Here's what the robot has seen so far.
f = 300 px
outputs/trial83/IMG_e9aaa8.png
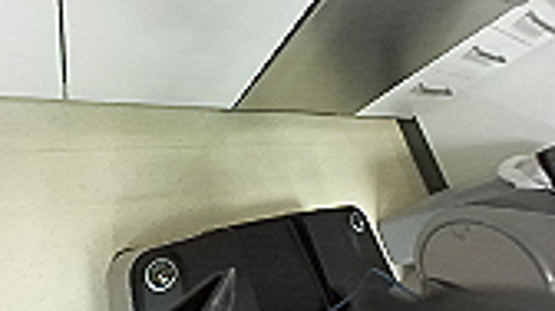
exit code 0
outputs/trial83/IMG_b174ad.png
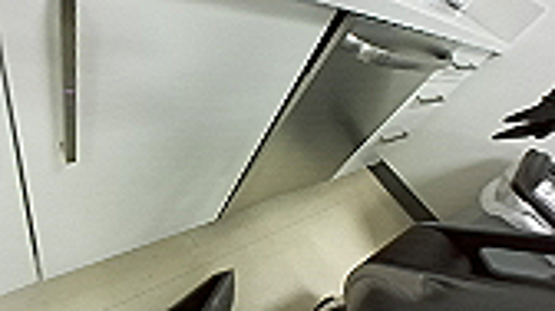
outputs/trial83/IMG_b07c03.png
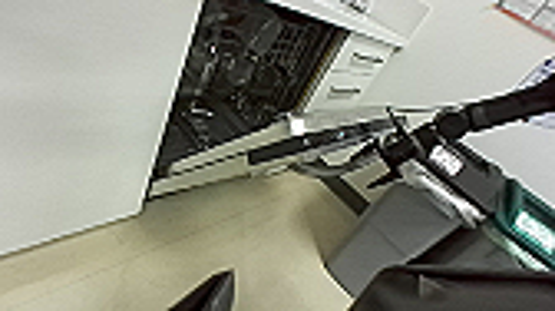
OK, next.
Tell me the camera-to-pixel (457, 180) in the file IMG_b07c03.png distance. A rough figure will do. 88 centimetres
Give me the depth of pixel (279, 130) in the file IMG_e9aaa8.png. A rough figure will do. 123 centimetres
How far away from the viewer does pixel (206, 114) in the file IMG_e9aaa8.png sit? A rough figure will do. 108 centimetres
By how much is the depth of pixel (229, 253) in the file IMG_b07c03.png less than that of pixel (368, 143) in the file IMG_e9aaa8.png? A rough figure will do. 37 centimetres
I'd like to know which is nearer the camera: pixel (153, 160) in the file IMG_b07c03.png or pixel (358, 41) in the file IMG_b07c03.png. pixel (153, 160) in the file IMG_b07c03.png
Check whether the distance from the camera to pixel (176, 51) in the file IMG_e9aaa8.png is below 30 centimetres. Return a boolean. false
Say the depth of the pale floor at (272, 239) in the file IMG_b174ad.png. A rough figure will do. 117 centimetres
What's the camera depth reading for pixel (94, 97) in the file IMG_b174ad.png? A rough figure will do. 41 centimetres
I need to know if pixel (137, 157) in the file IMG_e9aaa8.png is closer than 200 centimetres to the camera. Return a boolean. true
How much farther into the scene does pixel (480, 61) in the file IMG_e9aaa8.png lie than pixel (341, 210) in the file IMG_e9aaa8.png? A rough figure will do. 34 centimetres
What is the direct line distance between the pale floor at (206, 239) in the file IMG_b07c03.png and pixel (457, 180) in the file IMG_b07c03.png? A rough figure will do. 89 centimetres
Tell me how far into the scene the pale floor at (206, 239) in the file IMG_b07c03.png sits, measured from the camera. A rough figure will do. 116 centimetres
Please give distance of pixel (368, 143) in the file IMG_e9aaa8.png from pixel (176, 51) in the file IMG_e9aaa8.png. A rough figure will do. 109 centimetres
